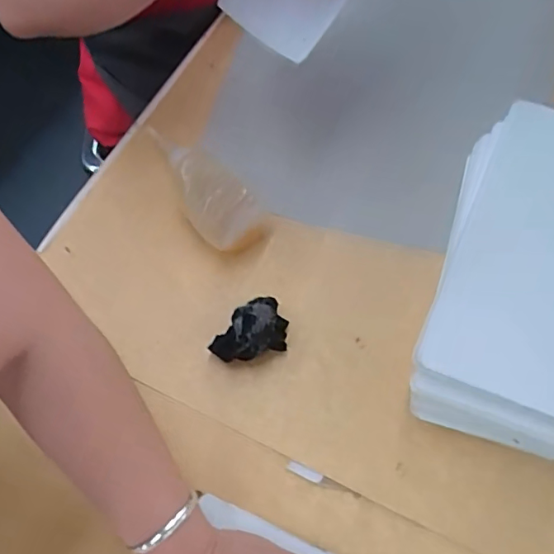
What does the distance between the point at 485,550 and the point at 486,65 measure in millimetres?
821

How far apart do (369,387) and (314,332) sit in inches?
2.76

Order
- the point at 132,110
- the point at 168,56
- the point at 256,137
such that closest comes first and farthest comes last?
the point at 168,56 < the point at 132,110 < the point at 256,137

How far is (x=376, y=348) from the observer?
18.44 inches

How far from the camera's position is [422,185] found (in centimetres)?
117.1

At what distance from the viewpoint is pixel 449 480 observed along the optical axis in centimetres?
40.9

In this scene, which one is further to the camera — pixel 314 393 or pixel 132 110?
pixel 132 110

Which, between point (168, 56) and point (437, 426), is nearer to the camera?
point (437, 426)

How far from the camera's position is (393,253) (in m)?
0.505

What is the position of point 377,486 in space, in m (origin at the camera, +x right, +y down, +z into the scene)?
(0.082, 0.172, 0.408)

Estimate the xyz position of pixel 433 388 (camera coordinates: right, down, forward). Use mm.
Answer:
(123, 89, 405)

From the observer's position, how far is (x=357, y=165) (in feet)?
3.652

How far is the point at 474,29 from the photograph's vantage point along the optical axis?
0.845m

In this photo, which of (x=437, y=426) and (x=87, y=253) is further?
(x=87, y=253)

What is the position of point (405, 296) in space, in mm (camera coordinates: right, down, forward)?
(119, 20, 482)

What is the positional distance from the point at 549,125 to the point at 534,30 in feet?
1.580

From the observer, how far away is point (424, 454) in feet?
1.379

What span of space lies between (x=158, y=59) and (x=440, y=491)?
0.610 metres

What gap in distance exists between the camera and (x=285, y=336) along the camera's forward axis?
0.457 m

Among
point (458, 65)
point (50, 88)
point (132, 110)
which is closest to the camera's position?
point (132, 110)

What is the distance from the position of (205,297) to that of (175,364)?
0.234ft

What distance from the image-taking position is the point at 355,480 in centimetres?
41.1

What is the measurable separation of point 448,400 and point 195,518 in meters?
0.215
